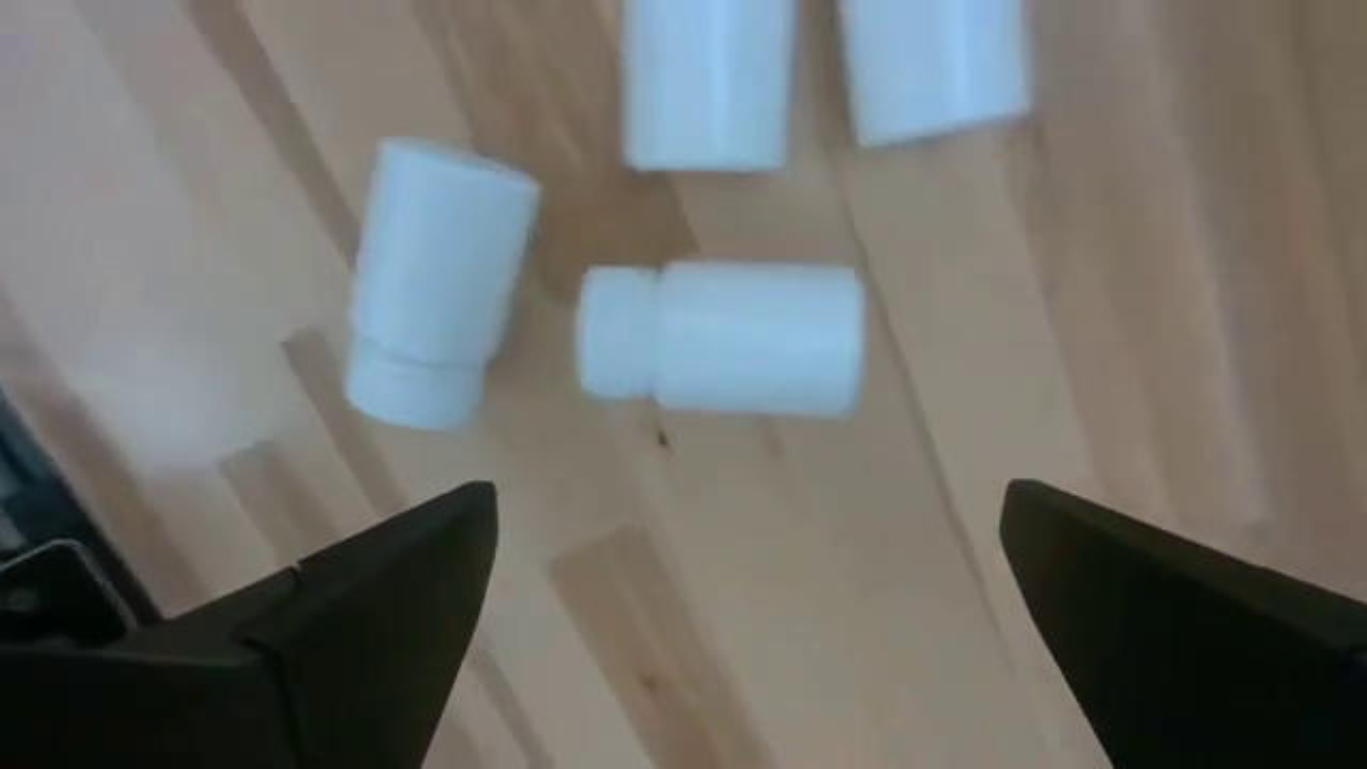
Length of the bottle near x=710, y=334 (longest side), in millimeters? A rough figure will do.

~71 millimeters.

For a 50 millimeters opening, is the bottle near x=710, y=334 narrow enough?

Yes.

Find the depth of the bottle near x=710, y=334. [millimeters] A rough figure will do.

~173 millimeters.

